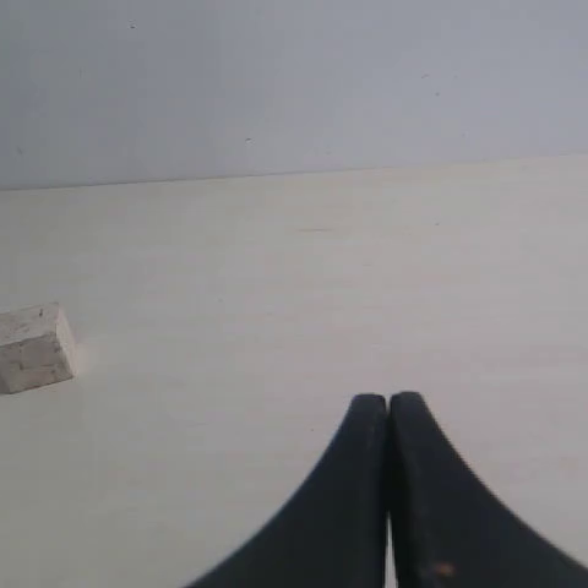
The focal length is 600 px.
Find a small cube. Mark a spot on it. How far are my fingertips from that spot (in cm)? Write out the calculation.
Where the fingertips would meet: at (388, 439), depth ≈ 12.0 cm
Small cube: at (32, 348), depth ≈ 38.8 cm
Ahead = object depth − fingertip depth = 38.8 − 12.0 = 26.8 cm
Right of the fingertips ≈ -22.3 cm
Down from the fingertips ≈ 1.7 cm
Distance = √(ahead² + right² + down²) = √(26.8² + (-22.3)² + 1.7²) = 34.9 cm
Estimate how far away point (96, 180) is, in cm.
69.2
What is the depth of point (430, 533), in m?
0.071
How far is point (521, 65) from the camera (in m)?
0.638
